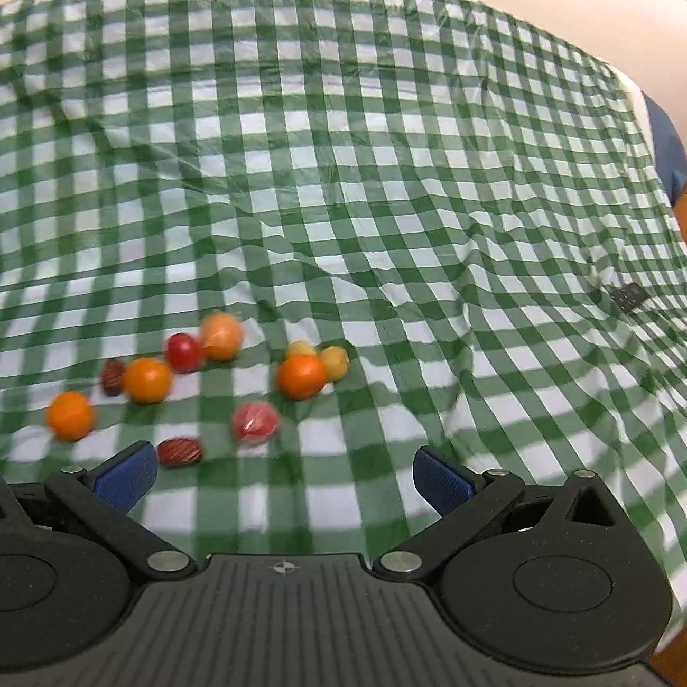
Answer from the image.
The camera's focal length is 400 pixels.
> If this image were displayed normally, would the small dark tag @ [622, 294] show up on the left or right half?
right
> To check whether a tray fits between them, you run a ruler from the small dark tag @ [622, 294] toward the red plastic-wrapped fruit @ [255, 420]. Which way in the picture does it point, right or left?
left
